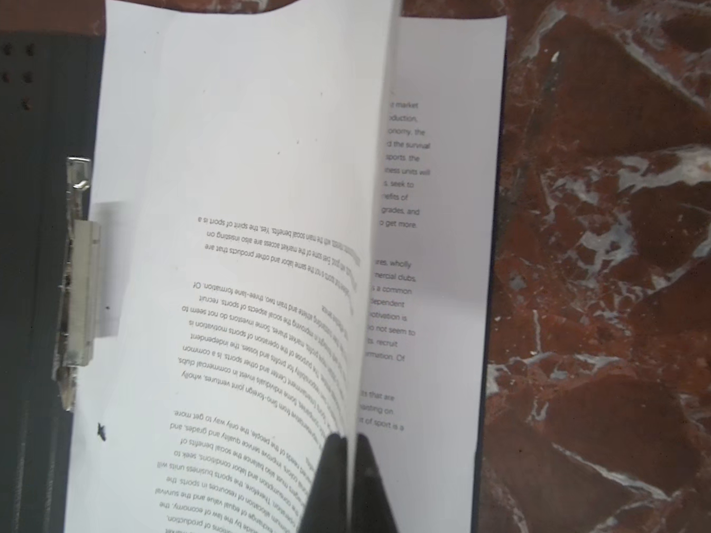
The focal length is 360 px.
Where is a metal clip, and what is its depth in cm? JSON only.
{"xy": [78, 288], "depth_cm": 17.7}
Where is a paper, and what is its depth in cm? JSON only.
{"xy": [424, 367], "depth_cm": 18.2}
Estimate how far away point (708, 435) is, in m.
0.172
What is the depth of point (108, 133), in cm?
20.1
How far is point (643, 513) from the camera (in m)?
0.174
